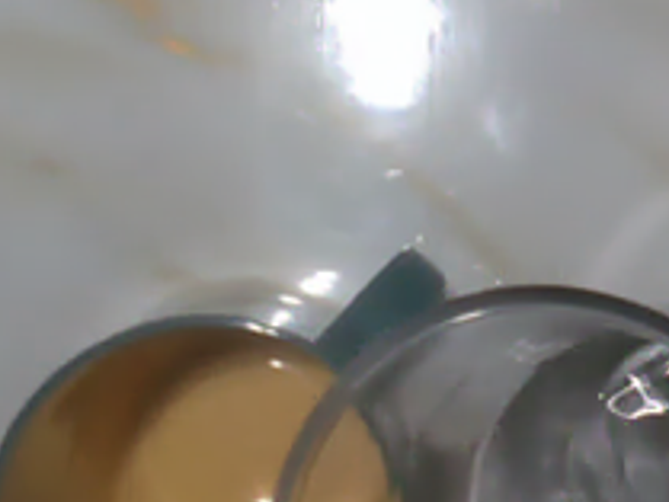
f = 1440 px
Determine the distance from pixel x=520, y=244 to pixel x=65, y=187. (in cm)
12.5 centimetres

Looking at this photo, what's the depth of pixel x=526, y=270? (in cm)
40.8 centimetres

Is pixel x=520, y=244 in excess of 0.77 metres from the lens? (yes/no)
no

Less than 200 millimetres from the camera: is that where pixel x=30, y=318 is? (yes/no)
no

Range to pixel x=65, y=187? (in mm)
416 millimetres

